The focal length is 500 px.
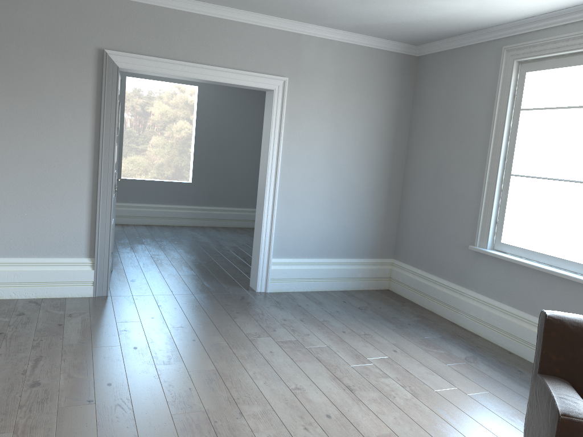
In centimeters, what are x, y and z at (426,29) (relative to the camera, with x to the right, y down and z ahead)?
(128, -176, 478)

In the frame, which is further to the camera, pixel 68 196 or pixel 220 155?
pixel 220 155

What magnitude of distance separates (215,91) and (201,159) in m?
1.20

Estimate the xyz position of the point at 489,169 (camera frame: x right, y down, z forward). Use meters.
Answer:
(1.78, -0.41, 4.52)

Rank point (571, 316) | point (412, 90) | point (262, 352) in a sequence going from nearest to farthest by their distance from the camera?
point (571, 316), point (262, 352), point (412, 90)

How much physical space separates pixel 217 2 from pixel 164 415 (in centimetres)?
348

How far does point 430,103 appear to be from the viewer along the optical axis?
211 inches

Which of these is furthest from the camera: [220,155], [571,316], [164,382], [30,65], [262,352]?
[220,155]

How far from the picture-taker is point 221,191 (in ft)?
29.9

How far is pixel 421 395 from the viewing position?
3.27 metres

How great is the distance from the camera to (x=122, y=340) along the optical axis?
3.70 meters

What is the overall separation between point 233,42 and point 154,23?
74cm

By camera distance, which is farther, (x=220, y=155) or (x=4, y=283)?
(x=220, y=155)

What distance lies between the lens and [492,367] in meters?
3.85

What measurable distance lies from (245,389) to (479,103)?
334 centimetres

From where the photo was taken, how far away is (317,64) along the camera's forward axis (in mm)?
5148

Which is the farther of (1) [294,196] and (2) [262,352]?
(1) [294,196]

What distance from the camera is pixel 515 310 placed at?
422 centimetres

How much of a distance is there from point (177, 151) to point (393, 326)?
769 cm

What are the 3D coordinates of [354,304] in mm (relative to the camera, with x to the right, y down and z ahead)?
(646, 910, 5134)

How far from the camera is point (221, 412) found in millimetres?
2836

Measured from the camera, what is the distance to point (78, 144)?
4408mm

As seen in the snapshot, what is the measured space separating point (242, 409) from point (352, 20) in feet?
11.6
